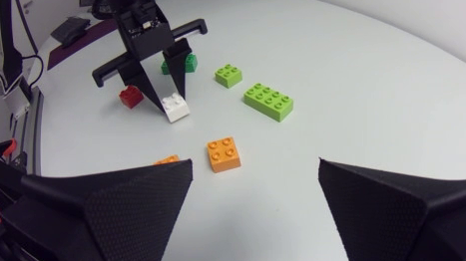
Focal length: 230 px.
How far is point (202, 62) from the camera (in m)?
0.424
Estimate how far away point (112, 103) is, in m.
0.351
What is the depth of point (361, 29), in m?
0.518
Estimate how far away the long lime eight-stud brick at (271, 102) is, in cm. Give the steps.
Actual size ~ 6.6 cm
Opposite edges: (247, 90), (290, 112)
Size in pixels = sqrt((290 - 247)**2 + (112 - 90)**2) = 48 px
Distance = focal length * actual size / size in pixels = 230 * 6.6 / 48 = 31.6 cm
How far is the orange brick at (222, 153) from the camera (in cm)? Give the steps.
Actual size ~ 3.4 cm
Opposite edges: (219, 140), (227, 169)
Size in pixels = sqrt((227 - 219)**2 + (169 - 140)**2) = 30 px
Distance = focal length * actual size / size in pixels = 230 * 3.4 / 30 = 26.1 cm
